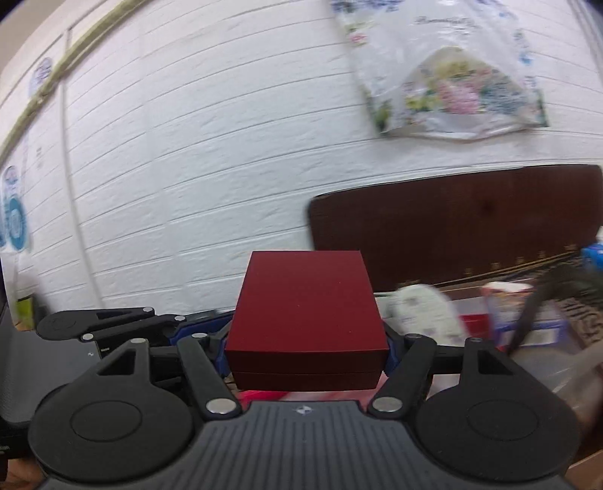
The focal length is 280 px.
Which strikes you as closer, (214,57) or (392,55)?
(392,55)

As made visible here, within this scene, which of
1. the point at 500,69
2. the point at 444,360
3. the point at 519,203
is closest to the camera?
the point at 444,360

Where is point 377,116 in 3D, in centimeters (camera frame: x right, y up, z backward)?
(12.3, 24.4, -42.9)

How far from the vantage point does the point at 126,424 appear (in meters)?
0.044

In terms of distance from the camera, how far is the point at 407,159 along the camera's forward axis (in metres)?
0.475

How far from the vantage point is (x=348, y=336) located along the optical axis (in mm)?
102

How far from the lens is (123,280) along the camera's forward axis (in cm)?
60.1

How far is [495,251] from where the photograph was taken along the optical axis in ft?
1.566

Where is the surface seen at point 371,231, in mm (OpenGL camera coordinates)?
(120, 51, -503)

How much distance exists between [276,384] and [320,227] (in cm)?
42.4

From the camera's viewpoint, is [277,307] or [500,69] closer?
[277,307]

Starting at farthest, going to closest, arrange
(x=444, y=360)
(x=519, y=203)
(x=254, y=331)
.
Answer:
(x=519, y=203), (x=254, y=331), (x=444, y=360)

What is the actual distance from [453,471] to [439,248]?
0.512 m

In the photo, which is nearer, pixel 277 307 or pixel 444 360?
pixel 444 360

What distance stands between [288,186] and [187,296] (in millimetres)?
332

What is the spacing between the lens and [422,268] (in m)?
0.506

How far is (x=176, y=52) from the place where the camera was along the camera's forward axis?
1.466 feet

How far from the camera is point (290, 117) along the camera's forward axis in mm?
474

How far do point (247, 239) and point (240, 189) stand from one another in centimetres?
9.9

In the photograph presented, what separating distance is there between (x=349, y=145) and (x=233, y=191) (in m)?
0.235

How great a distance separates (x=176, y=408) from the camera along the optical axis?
52 mm

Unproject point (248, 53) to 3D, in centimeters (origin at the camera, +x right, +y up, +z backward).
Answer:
(-11.3, 40.6, -44.2)

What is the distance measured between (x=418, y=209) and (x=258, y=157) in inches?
12.22
